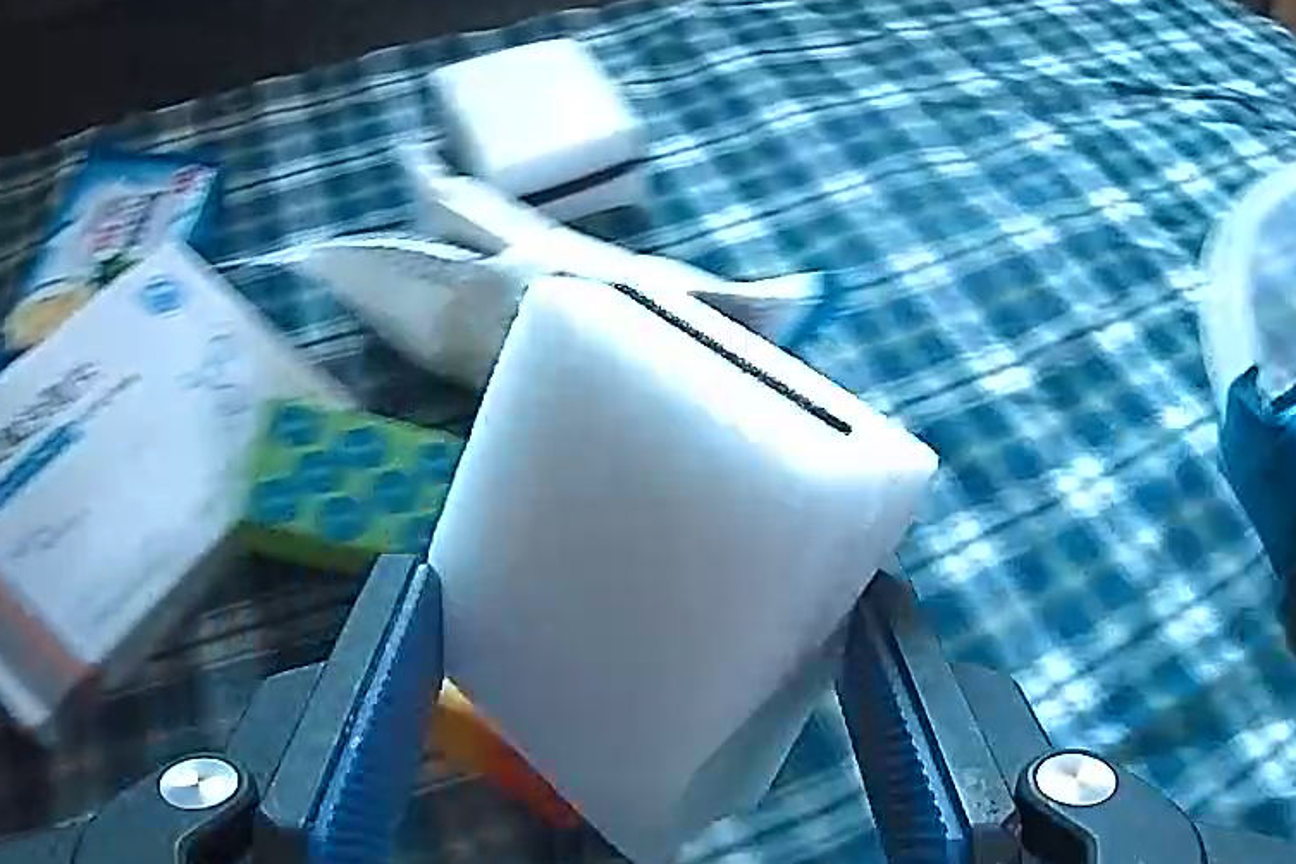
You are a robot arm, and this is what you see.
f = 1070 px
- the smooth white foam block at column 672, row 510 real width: 1.8 inches
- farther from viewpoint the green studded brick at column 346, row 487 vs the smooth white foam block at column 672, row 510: The green studded brick
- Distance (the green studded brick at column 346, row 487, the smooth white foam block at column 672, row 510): 4.7 inches
